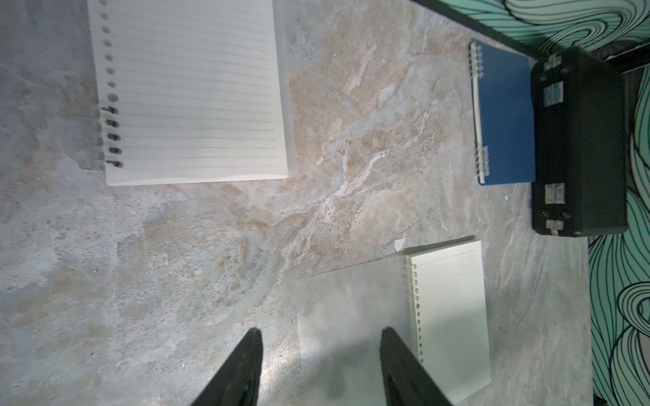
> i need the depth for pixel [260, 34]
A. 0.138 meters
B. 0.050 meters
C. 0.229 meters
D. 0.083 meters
C
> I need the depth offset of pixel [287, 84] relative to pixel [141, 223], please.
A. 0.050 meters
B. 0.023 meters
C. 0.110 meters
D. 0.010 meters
A
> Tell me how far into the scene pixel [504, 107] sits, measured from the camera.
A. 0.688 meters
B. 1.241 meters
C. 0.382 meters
C
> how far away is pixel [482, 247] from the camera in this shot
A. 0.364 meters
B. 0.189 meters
A
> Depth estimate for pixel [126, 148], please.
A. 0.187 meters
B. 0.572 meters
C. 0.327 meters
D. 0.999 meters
A
